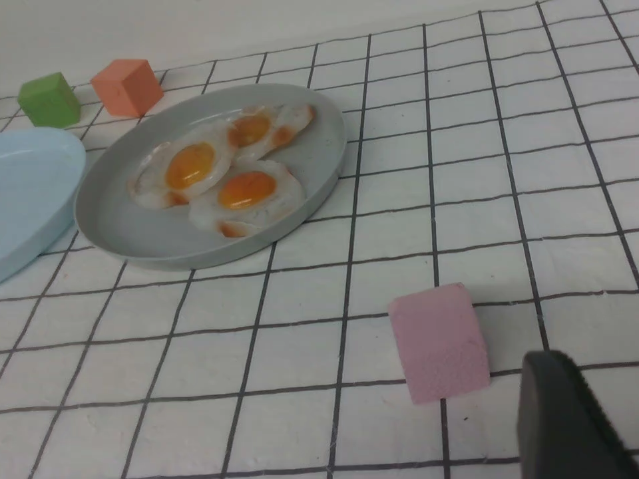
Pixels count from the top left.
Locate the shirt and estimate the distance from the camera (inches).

I don't see any shirt in this image.

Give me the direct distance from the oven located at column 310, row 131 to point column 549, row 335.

No oven in view, so I can't say.

Quick one: point column 391, row 282 nearer the lens than point column 106, row 274? (Y/N)

Y

Could you work out the distance between the pink block located at column 442, row 342 and point column 309, row 370?

3.0 inches

What is the depth value of point column 191, row 302?

13.7 inches

